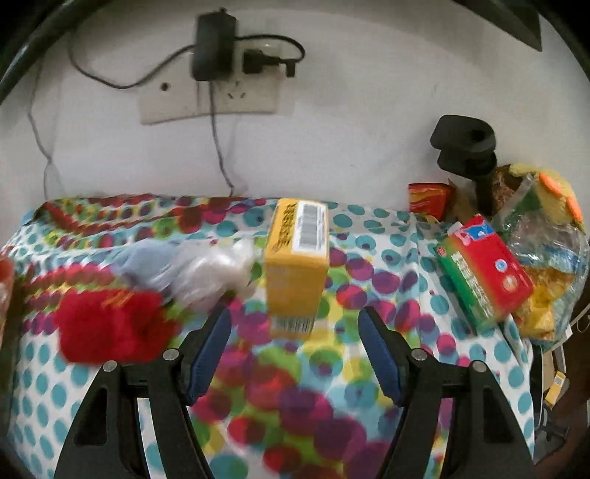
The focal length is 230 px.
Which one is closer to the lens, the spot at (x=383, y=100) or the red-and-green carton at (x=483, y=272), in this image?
That's the red-and-green carton at (x=483, y=272).
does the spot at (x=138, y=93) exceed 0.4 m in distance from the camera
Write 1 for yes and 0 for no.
0
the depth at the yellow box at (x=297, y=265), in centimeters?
Roughly 10.2 cm.
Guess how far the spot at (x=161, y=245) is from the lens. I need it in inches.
Somewhere near 6.7 in.
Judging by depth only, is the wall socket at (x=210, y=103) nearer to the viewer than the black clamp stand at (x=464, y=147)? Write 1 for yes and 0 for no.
0
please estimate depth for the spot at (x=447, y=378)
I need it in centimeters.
That's 5.9 cm.
